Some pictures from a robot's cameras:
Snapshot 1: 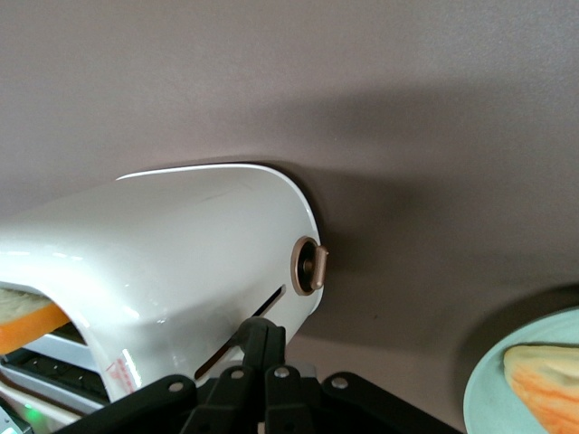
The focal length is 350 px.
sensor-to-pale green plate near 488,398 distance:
24.2 cm
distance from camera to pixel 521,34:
17.7 cm
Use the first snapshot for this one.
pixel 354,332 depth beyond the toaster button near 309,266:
5.8 cm
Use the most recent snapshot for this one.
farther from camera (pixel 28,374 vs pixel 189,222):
pixel 28,374
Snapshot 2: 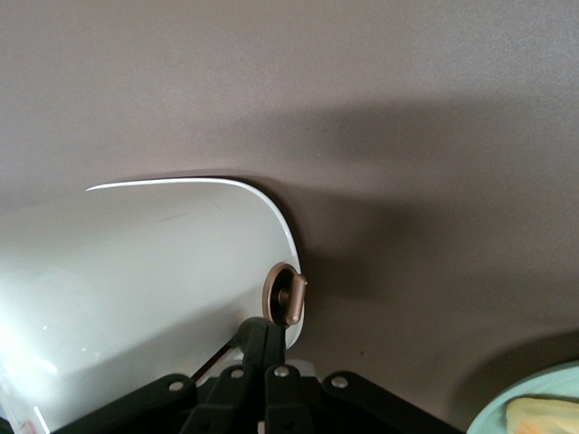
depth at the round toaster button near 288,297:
20.5 cm
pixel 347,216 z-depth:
21.9 cm
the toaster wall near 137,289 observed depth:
13.5 cm
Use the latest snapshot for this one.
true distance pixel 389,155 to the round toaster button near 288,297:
10.0 cm
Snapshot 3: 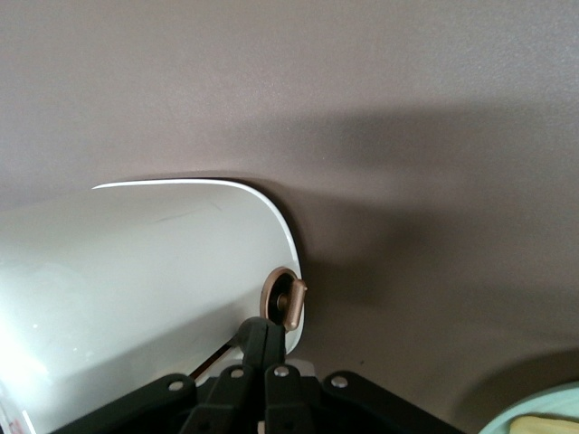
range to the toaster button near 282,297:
20.1 cm
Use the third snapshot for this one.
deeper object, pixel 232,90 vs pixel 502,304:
pixel 232,90
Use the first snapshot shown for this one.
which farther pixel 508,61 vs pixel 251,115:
pixel 251,115
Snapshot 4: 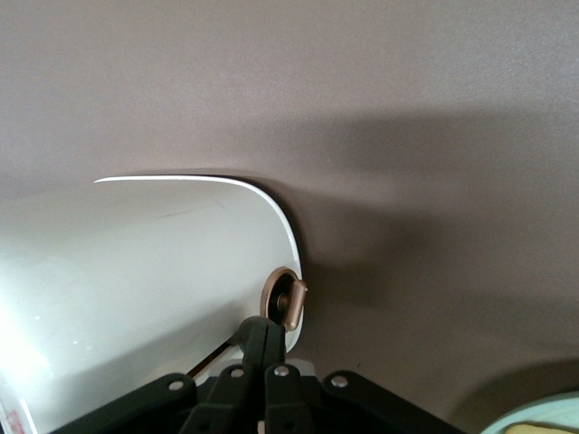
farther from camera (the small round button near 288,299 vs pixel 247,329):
the small round button near 288,299
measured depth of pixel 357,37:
18.6 cm
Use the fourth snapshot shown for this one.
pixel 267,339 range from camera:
13.9 cm
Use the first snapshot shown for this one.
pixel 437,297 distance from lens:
24.7 cm
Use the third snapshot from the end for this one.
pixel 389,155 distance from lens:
19.6 cm
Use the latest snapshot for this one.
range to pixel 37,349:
11.0 cm
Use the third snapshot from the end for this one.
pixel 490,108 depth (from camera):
16.8 cm
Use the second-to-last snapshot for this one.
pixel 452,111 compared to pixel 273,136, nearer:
pixel 452,111
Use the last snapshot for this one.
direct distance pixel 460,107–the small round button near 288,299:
13.7 cm
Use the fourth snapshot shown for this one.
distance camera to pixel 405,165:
19.1 cm
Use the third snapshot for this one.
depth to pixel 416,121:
18.1 cm
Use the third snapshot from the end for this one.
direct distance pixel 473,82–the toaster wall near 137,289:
17.8 cm
